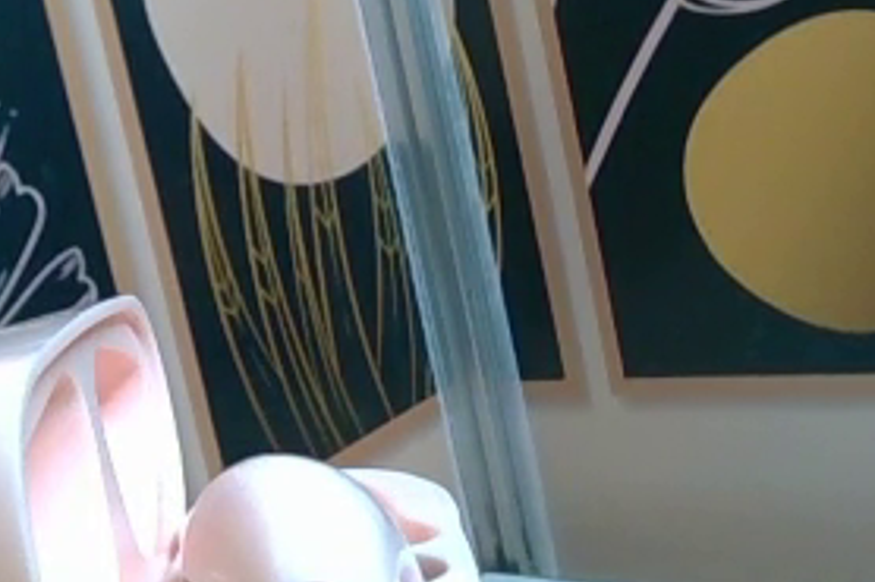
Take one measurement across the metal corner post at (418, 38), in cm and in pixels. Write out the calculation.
Physical size ≈ 5.3 cm
Edge pixels: (369, 49), (449, 32)
Apparent size = √((449 - 369)² + (49 - 32)²) = 82 px
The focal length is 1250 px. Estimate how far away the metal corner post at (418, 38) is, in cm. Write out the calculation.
Distance from the camera = focal length × physical size / apparent size = 1250 × 5.3 / 82 = 80.8 cm
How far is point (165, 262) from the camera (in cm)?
67.0
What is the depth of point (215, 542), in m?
0.072
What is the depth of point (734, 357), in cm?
75.4
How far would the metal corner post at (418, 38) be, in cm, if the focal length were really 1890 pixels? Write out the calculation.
Distance from the camera = focal length × physical size / apparent size = 1890 × 5.3 / 82 = 122.2 cm
